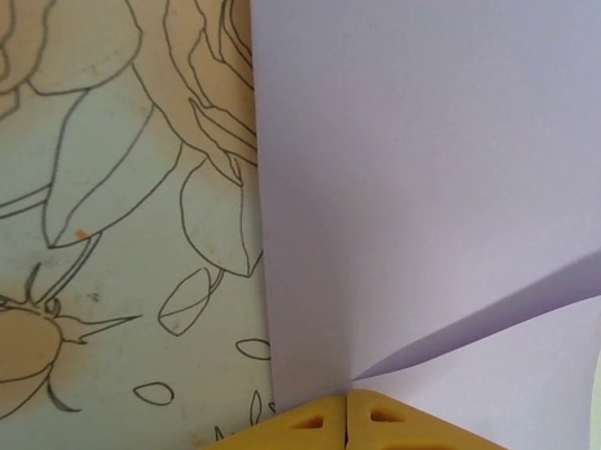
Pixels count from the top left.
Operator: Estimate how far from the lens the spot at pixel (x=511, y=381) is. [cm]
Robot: 11.8
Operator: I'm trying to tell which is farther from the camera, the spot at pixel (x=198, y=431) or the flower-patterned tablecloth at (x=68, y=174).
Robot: spot at pixel (x=198, y=431)
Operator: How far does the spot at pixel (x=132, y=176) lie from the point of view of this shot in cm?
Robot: 6.2
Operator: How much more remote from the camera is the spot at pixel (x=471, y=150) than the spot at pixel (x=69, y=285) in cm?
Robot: 2.3
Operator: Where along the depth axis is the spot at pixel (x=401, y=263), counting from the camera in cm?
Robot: 8.7
